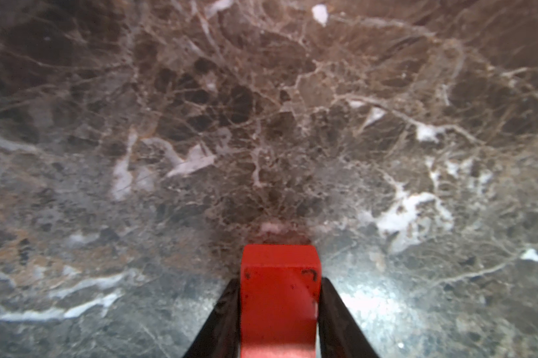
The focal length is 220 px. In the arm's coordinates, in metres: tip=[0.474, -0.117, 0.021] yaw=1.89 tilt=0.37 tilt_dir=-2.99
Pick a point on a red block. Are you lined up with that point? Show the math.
Red block: pixel (279, 297)
Where the gripper would land: (279, 289)
Error right in the picture ≈ -0.001 m
Error up in the picture ≈ 0.006 m, after correcting for the viewing angle (in raw pixels, the point is below the landing spot)
Picture right, in the arm's axes = (cos(yaw), sin(yaw)) = (cos(1.89), sin(1.89)) = (-0.314, 0.949)
Picture up, in the arm's axes = (-sin(yaw), cos(yaw)) = (-0.949, -0.314)
Move = error right × picture right + error up × picture up = -0.001 × (-0.314, 0.949) + 0.006 × (-0.949, -0.314) = (-0.005, -0.003) m
New position = tip + move = (0.474, -0.117) + (-0.005, -0.003) = (0.469, -0.120) m
Distance to move = √((-0.005)² + (-0.003)²) = 0.006 m
Lined up (within 0.02 m)? 0.006 < 0.02, so yes
